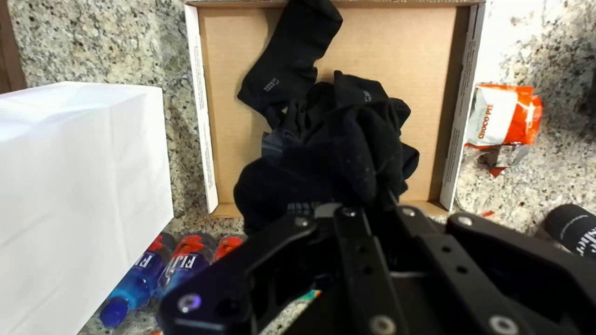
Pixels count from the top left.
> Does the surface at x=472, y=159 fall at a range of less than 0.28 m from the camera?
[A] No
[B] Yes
A
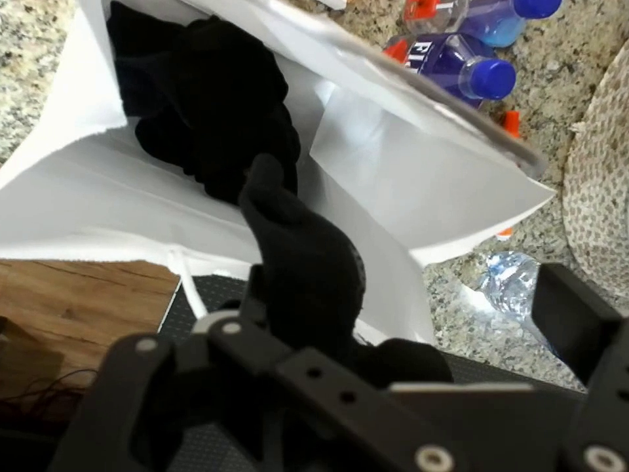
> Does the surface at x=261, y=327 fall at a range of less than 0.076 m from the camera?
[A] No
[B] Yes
A
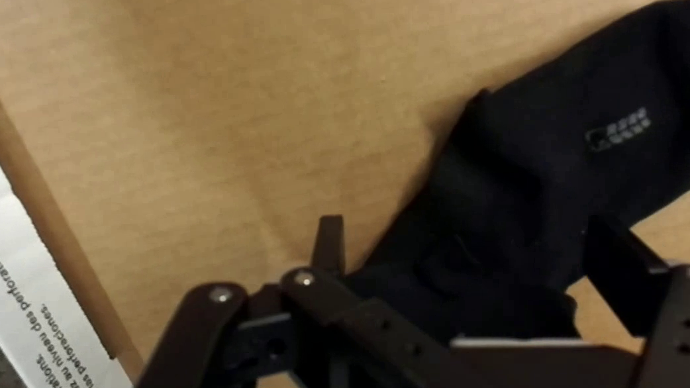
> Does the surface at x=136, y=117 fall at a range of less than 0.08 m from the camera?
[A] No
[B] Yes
A
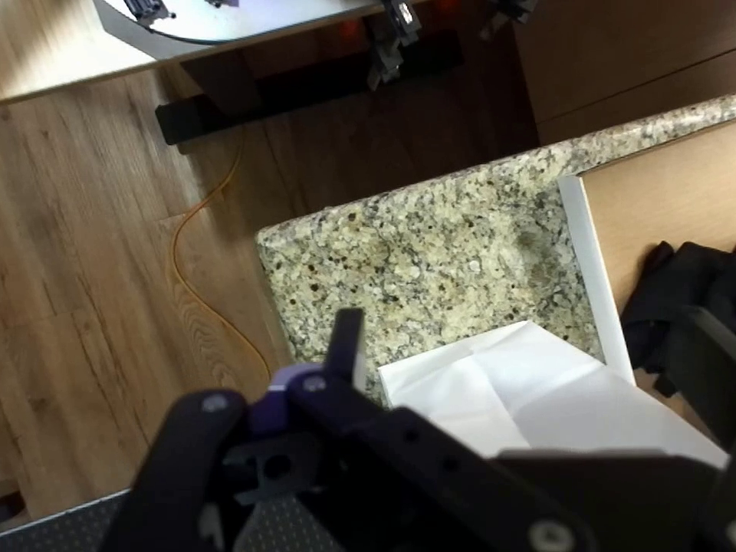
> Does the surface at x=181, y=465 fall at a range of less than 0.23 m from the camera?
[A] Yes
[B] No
A
